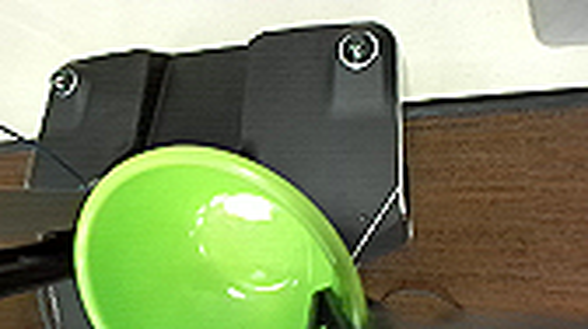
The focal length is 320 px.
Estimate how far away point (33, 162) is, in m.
0.574
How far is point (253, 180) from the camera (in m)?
0.123
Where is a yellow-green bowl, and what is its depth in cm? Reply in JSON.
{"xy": [211, 246], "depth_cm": 16.7}
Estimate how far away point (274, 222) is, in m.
0.157
